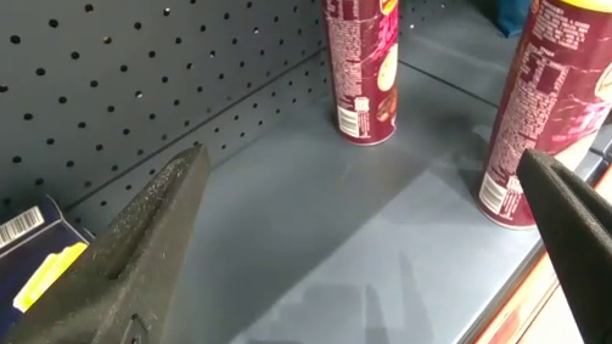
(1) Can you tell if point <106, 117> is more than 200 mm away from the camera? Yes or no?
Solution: yes
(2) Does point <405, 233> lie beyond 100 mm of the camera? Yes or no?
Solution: yes
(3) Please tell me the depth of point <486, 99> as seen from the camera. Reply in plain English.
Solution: 445 mm or so.
